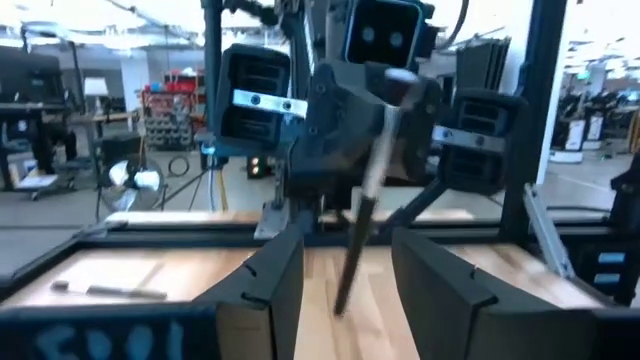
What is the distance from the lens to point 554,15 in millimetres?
450

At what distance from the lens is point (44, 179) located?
3294mm

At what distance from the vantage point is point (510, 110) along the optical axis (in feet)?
0.67

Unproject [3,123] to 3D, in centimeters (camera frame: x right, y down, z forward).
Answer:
(-307.5, -57.1, 308.8)

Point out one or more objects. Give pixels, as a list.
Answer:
- brush [362, 216]

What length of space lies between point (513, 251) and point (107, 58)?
5177 millimetres

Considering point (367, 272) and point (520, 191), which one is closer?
point (367, 272)

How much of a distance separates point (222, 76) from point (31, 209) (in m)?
3.71

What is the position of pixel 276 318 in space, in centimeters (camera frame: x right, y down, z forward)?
(-0.9, 2.8, 6.6)

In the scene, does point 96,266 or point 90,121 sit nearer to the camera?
point 96,266

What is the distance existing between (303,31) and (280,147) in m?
0.32

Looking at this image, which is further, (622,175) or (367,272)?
(622,175)

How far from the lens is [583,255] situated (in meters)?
0.53

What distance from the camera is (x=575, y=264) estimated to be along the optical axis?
532 millimetres

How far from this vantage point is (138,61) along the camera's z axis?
14.409 ft

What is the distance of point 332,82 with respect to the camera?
0.19 metres

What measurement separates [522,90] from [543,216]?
19.7 centimetres

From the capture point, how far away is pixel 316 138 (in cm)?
19.5
